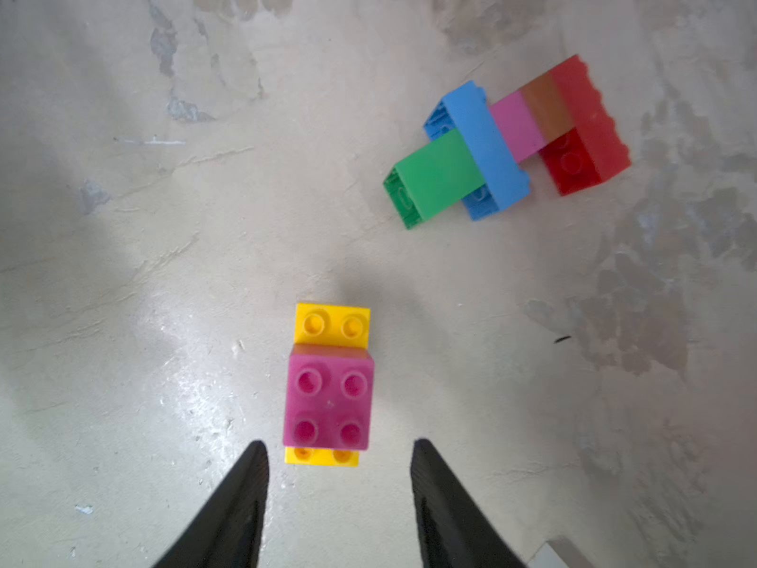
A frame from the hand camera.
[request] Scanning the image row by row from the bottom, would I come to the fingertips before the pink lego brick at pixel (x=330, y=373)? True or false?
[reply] true
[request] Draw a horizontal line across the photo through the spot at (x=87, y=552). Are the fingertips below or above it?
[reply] above
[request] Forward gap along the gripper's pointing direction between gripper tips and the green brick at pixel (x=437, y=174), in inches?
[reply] 4.4
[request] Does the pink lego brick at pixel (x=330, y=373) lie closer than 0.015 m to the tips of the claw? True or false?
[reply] false
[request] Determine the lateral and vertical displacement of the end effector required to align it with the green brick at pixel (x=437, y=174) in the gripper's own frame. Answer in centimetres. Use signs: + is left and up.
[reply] -5.0, 6.0
